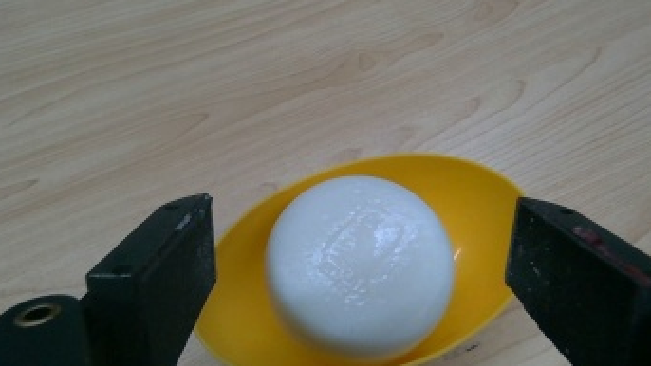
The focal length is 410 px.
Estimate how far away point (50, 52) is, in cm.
26.7
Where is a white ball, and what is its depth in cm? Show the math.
Pixel: (361, 260)
Edge pixels: (268, 268), (454, 268)
Size in the image = 454 - 268 = 186 px
True size ≈ 6.1 cm
Depth = focal length * true size / size in the image = 410 * 6.1 / 186 = 13.4 cm
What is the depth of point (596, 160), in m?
0.228
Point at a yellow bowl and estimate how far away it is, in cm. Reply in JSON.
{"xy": [469, 194], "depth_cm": 16.6}
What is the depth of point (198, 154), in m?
0.230
